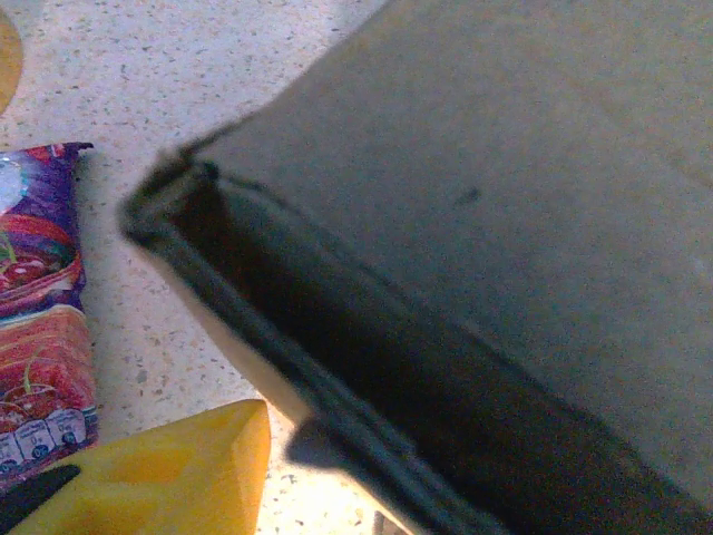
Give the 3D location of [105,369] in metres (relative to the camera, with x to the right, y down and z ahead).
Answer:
(-0.102, 0.042, 0.175)

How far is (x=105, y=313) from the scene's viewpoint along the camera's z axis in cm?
18.4

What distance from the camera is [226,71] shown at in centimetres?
24.2

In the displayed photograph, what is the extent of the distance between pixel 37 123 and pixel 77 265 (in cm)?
10.4

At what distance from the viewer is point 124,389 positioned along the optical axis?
0.172 metres

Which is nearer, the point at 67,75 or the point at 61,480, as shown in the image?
the point at 61,480

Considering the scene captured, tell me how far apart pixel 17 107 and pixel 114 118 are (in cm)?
4.9

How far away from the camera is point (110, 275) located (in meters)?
0.190

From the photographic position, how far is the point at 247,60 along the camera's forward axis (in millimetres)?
247

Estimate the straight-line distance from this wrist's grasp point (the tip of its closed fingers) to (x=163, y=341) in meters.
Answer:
0.121

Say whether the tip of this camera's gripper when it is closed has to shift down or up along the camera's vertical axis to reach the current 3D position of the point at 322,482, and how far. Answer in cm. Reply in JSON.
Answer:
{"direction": "down", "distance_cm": 4.8}

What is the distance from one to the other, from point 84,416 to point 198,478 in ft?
0.355

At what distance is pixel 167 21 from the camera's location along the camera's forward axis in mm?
254

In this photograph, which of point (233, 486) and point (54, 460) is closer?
point (233, 486)

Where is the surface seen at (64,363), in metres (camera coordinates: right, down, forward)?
(-0.099, 0.033, 0.145)

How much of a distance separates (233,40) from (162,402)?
204 mm

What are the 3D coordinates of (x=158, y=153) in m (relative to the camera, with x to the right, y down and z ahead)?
(-0.100, -0.057, 0.217)

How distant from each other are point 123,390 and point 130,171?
0.348ft

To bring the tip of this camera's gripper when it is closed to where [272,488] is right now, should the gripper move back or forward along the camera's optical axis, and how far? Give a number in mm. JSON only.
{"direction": "forward", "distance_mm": 71}

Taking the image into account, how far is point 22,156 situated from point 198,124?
0.261ft

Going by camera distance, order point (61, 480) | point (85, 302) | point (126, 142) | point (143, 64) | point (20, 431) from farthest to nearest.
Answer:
1. point (143, 64)
2. point (126, 142)
3. point (85, 302)
4. point (20, 431)
5. point (61, 480)

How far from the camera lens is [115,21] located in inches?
9.85

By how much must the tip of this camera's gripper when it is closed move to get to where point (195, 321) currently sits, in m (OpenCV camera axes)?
(-0.070, -0.011, 0.093)

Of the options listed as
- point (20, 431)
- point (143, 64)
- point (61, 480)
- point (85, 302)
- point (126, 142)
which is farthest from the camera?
point (143, 64)

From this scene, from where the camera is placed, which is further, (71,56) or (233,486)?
(71,56)

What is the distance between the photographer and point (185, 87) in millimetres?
236

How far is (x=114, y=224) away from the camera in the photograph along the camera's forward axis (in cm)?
20.0
